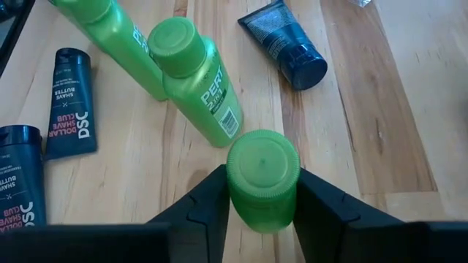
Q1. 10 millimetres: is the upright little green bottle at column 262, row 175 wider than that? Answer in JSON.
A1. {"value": true}

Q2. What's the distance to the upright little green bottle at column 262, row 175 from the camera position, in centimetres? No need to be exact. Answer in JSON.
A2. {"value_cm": 8}

